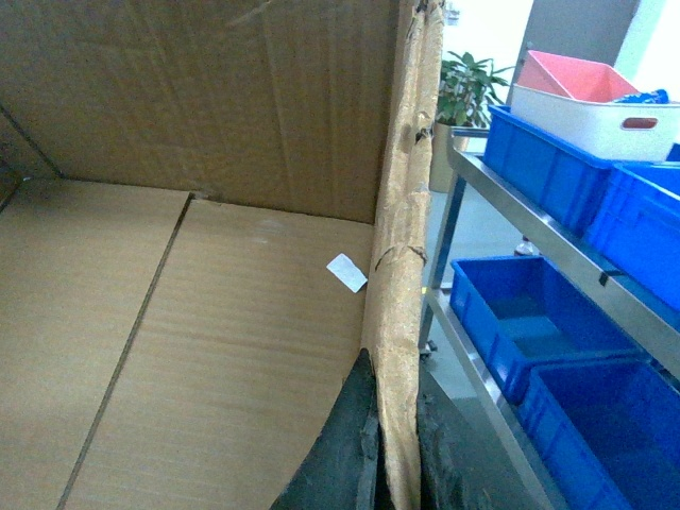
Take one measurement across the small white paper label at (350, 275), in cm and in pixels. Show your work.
Actual span ~ 2.8 cm
Opposite edges: (334, 259), (361, 286)
Span in the image = sqrt((361 - 334)**2 + (286 - 259)**2) = 38 px
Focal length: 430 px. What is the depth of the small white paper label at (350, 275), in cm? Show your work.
Depth = focal length * actual span / span in the image = 430 * 2.8 / 38 = 31.7 cm
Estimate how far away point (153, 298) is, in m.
0.287
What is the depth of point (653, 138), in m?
0.910
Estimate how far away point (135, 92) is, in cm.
24.8
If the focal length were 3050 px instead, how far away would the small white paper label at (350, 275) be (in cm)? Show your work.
Depth = focal length * actual span / span in the image = 3050 * 2.8 / 38 = 224.7 cm
